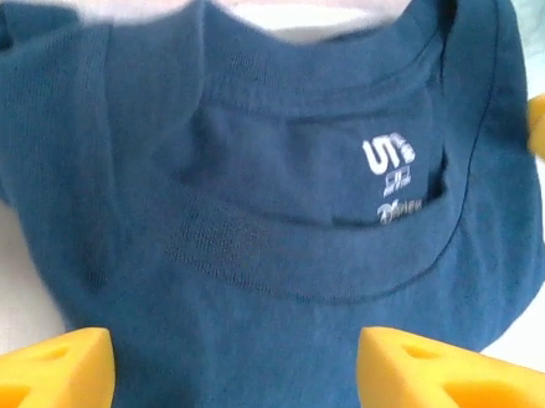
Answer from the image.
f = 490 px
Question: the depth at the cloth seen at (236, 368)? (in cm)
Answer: The camera is 12.8 cm from the cloth seen at (236, 368).

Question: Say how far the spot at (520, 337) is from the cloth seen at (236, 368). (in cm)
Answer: Roughly 25.3 cm in a straight line.

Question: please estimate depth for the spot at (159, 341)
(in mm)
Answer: The depth is 117 mm.

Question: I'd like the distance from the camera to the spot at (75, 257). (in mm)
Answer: Approximately 110 mm.

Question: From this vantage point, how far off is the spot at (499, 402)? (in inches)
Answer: The depth is 3.0 in.

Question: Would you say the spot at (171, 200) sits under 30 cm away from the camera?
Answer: Yes

